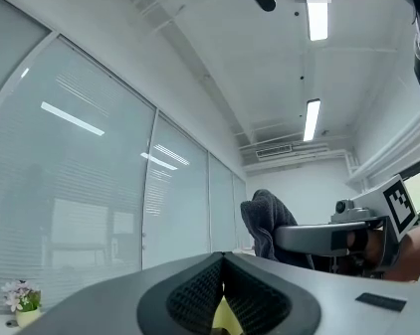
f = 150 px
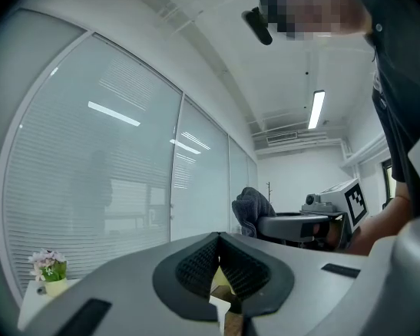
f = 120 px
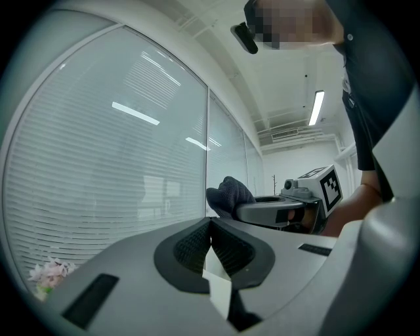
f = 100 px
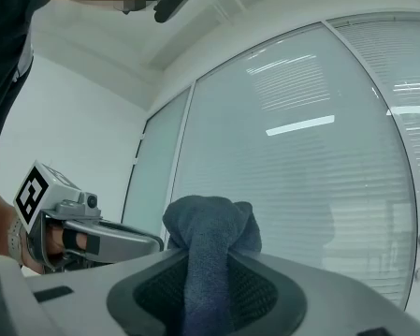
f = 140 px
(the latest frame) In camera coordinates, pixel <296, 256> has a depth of 0.36 m.
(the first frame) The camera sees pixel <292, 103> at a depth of 2.46 m.
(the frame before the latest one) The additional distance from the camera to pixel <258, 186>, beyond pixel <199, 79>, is 1.34 m.
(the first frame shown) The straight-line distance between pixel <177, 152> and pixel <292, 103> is 2.30 m.
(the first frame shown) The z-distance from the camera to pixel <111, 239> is 0.81 m.
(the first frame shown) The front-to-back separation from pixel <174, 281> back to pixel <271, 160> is 3.36 m.
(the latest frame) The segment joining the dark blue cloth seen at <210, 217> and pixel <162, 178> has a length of 0.97 m.
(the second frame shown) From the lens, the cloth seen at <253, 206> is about 0.13 m away.
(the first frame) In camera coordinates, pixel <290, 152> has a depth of 3.20 m.
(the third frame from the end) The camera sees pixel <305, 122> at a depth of 2.35 m.
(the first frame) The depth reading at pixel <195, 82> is 2.19 m.
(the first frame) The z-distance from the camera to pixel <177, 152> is 1.58 m.
